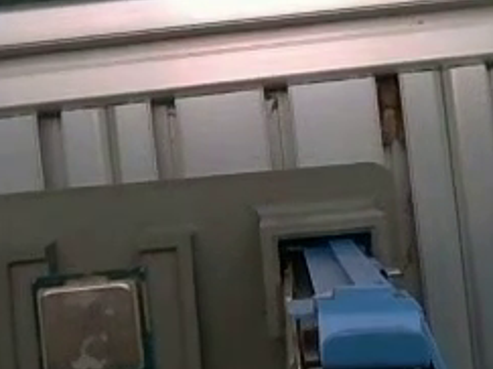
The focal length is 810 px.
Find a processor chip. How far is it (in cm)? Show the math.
Location: (90, 317)
Opposite edges: (39, 335), (144, 327)
Size in pixels = √((144 - 39)² + (335 - 327)²) = 105 px
Actual size ≈ 3.4 cm
Distance = focal length · actual size / size in pixels = 810 · 3.4 / 105 = 26.2 cm
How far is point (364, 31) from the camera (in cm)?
28.8
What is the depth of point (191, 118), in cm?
28.3
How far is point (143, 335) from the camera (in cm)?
26.1
